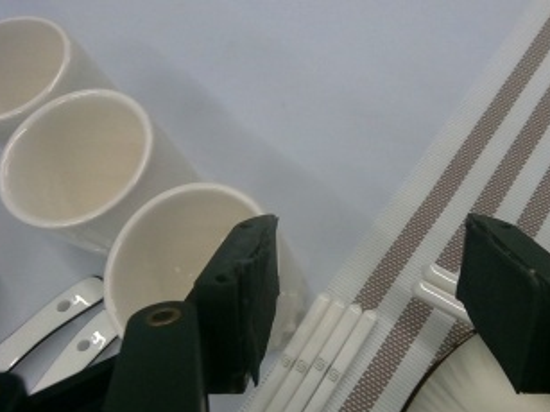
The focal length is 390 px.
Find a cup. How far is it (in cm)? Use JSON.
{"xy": [90, 158], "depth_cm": 18.6}
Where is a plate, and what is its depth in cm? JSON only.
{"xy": [463, 398], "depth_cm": 16.1}
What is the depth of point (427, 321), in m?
0.186
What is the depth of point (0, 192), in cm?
15.0
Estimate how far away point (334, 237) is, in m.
0.205
